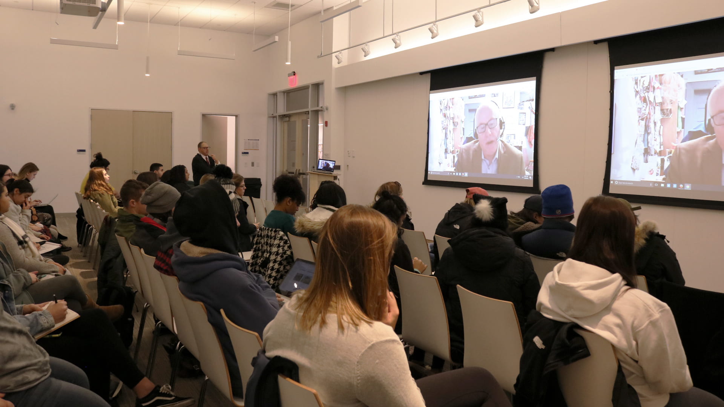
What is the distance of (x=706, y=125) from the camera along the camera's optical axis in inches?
206

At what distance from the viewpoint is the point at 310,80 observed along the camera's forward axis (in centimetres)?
1172

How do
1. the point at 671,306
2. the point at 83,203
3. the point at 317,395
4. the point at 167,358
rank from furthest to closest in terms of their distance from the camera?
1. the point at 83,203
2. the point at 167,358
3. the point at 671,306
4. the point at 317,395

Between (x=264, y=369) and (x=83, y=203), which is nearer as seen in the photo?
(x=264, y=369)

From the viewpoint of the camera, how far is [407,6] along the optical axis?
917cm

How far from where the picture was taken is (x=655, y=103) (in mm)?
5656

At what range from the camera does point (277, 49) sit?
13.2 meters

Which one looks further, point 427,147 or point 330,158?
point 330,158

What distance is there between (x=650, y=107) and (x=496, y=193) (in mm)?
2420

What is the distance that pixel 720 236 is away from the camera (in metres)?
5.21

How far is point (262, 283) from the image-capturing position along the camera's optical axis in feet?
7.91

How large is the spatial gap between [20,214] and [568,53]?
20.5ft

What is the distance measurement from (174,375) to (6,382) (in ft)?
3.47

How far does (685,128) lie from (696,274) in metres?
1.47

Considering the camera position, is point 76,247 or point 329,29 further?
point 329,29

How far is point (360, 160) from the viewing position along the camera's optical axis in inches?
425

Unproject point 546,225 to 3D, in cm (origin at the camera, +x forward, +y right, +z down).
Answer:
(333, 113, 14)

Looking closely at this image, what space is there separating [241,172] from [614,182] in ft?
31.6

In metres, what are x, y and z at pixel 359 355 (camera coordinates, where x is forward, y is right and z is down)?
(1.25, -0.01, 0.35)

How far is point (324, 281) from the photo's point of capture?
4.56 ft

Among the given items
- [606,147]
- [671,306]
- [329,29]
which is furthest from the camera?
[329,29]

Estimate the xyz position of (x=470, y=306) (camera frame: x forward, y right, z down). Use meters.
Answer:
(2.43, 0.48, 0.46)

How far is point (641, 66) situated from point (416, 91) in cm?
396
